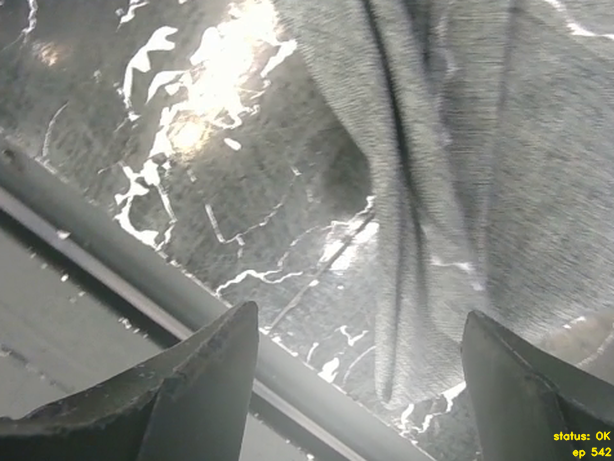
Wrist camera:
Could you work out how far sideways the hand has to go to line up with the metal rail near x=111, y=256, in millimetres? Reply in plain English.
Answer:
The TCP must translate sideways to align with the metal rail near x=111, y=256, by 113mm left.
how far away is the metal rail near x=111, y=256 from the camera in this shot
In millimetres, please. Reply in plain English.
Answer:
The metal rail near x=111, y=256 appears at a camera distance of 232mm.
